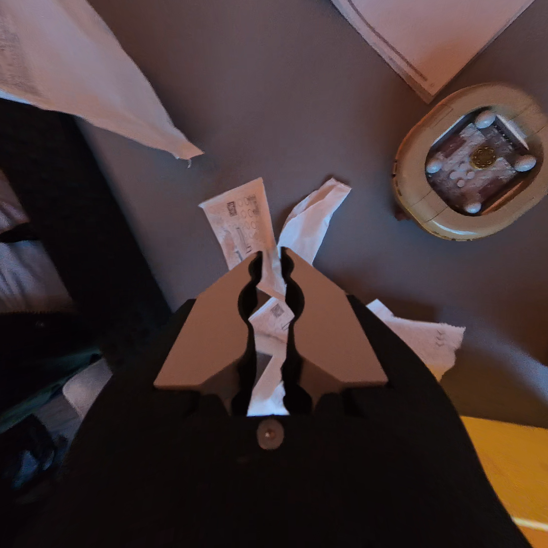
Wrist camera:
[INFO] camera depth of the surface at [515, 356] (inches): 8.7
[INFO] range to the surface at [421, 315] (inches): 9.0
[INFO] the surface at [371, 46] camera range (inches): 7.8
